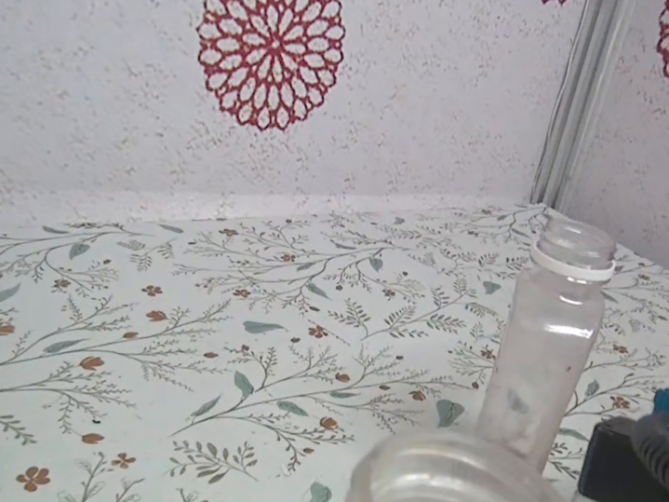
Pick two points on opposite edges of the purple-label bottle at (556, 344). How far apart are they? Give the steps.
True size ≈ 4.5 cm
Endpoints: (504, 327), (589, 355)
Apparent size = √((589 − 504)² + (355 − 327)²) = 89 px
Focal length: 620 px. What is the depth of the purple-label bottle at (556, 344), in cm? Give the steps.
Distance = focal length × true size ÷ apparent size = 620 × 4.5 ÷ 89 = 31.3 cm
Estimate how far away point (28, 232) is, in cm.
53.7
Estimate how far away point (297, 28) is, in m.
0.656
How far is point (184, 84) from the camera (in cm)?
62.7
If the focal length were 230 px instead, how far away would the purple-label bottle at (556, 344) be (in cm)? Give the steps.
Distance = focal length × true size ÷ apparent size = 230 × 4.5 ÷ 89 = 11.6 cm
